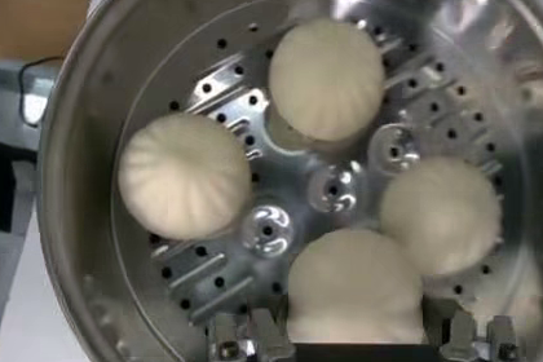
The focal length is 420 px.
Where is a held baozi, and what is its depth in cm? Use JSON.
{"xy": [353, 287], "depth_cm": 21.4}
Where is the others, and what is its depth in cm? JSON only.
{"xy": [184, 175], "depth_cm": 22.7}
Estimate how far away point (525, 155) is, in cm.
28.4
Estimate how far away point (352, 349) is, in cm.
16.0
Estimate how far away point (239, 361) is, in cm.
14.3
